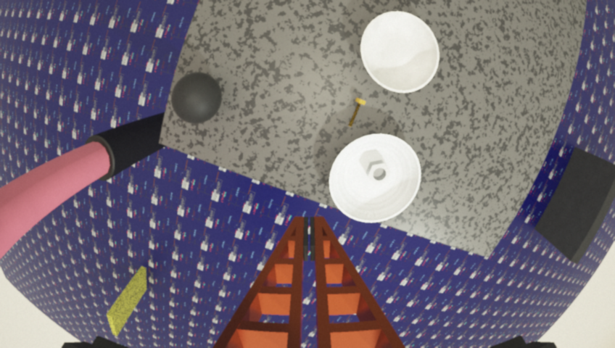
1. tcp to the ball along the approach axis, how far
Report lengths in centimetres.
Roughly 20.2 centimeters
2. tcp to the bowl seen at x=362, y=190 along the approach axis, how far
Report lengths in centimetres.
Roughly 26.1 centimeters
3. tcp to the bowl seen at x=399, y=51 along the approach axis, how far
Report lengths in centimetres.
Roughly 26.8 centimeters
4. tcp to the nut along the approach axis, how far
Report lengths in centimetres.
Roughly 25.3 centimeters
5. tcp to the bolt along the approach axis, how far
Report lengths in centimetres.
Roughly 26.0 centimeters
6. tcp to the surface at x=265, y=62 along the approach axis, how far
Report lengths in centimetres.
Roughly 27.2 centimeters
